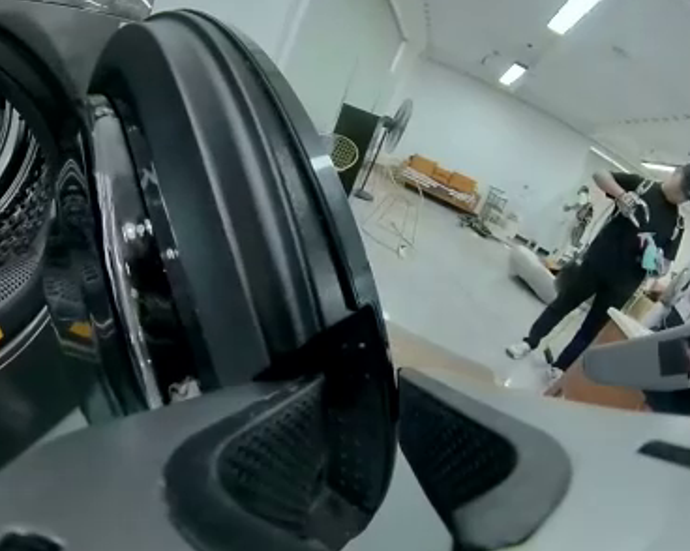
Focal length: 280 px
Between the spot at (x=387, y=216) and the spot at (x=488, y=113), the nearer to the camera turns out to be the spot at (x=387, y=216).
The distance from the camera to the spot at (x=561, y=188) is 4.4 metres.
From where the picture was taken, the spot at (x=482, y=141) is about 4.7 metres away.
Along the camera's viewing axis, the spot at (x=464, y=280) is 2.6 metres out.
